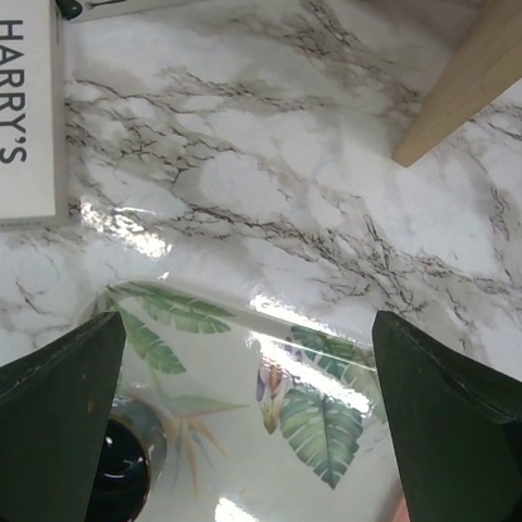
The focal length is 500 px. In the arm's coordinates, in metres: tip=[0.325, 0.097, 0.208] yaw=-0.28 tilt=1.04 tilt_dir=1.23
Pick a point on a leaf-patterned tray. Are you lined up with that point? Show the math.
Leaf-patterned tray: pixel (281, 469)
Where the gripper would land, going straight down: (226, 335)
Error right in the picture ≈ 0.037 m
Error up in the picture ≈ -0.088 m
Picture right, in the arm's axes = (cos(yaw), sin(yaw)) = (cos(-0.28), sin(-0.28)) = (0.961, -0.276)
Picture up, in the arm's axes = (-sin(yaw), cos(yaw)) = (0.276, 0.961)
Move = error right * picture right + error up * picture up = 0.037 * (0.961, -0.276) + (-0.088) * (0.276, 0.961) = (0.011, -0.095) m
Goal = tip + move = (0.325, 0.097) + (0.011, -0.095) = (0.336, 0.002) m
Distance to move = sqrt(0.011^2 + (-0.095)^2) = 0.096 m
Lined up (within 0.02 m)? 0.096 >= 0.02, so no
